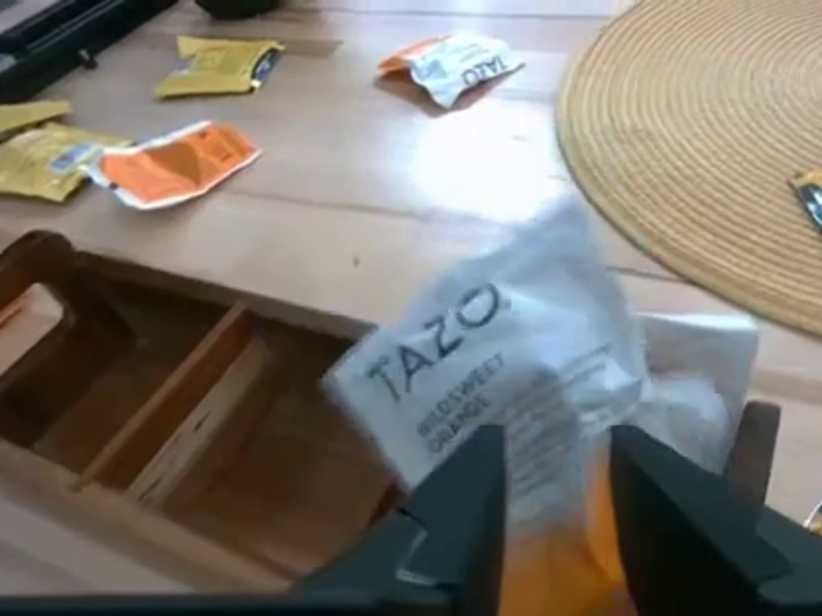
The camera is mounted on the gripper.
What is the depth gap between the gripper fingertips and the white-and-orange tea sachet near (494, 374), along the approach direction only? ~9 millimetres
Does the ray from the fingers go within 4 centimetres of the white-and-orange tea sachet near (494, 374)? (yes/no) Yes
